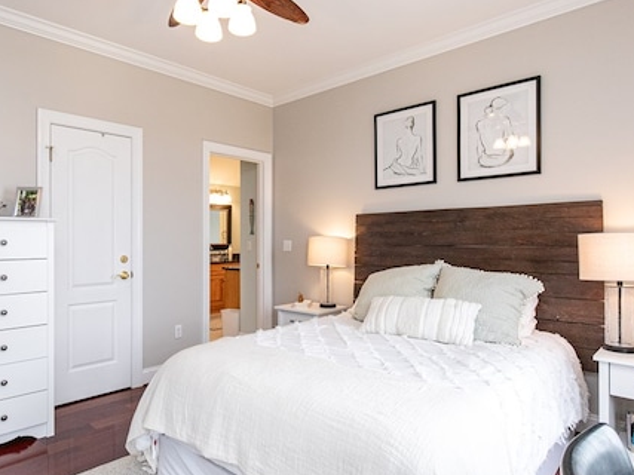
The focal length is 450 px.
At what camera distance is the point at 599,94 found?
9.43ft

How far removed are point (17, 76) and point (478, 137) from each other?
3249 mm

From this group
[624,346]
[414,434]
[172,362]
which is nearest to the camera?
[414,434]

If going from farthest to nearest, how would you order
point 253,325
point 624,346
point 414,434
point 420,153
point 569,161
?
point 253,325, point 420,153, point 569,161, point 624,346, point 414,434

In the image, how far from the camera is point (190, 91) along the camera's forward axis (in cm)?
394

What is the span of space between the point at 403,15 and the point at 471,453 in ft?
8.97

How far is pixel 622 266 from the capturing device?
2.44 metres

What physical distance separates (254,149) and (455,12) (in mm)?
2194

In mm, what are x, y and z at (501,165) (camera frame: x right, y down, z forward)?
(1261, -497, 3234)

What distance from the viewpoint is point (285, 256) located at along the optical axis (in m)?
4.55

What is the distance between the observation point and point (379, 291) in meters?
3.04

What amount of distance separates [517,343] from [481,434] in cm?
114

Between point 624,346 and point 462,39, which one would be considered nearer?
point 624,346

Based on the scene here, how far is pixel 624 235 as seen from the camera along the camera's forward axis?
8.04 feet

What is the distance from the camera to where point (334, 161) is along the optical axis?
4.17 meters

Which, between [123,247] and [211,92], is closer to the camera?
[123,247]

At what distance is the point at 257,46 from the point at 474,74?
1623 millimetres

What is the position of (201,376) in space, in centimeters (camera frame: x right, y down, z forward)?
(-51, 61, 192)

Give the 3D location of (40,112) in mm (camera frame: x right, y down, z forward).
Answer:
(-1953, -884, 2986)

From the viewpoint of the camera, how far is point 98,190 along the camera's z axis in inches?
130

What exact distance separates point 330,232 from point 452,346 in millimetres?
1990

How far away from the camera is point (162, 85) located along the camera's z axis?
3728 mm

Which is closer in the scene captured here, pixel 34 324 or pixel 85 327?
pixel 34 324
